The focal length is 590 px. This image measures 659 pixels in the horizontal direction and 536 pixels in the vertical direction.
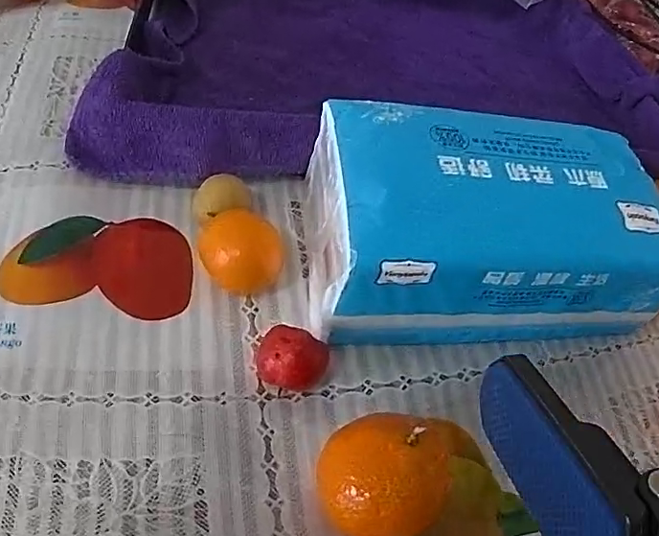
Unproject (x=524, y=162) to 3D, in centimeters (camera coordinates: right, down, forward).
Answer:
(7.9, -4.0, 22.4)

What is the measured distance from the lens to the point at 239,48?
34.0 centimetres

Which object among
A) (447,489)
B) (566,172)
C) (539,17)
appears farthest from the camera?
(539,17)

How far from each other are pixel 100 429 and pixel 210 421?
3.8 cm

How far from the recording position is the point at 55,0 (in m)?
0.35

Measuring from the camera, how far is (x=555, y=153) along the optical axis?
232 millimetres

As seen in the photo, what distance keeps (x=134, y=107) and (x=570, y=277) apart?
19.1 cm

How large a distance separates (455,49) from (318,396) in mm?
280

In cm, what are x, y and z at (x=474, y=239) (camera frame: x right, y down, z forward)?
(4.9, -0.9, 19.6)

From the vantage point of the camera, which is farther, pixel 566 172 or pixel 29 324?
pixel 566 172

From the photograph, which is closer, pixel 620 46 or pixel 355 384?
pixel 355 384

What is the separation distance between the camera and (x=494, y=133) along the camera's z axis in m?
0.23

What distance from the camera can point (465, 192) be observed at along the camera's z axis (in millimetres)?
207

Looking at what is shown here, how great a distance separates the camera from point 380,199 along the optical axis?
0.20 m

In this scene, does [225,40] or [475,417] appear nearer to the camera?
[475,417]

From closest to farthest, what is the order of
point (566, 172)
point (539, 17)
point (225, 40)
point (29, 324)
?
1. point (29, 324)
2. point (566, 172)
3. point (225, 40)
4. point (539, 17)

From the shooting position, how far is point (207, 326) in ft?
0.73

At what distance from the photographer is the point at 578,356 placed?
24.6cm

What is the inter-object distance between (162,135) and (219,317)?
8.4cm

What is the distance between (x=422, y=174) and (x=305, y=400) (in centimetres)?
9.1

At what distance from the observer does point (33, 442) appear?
0.18m

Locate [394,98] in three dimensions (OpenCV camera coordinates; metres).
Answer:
(0.040, -0.098, 0.335)

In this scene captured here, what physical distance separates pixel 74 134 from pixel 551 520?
0.25m
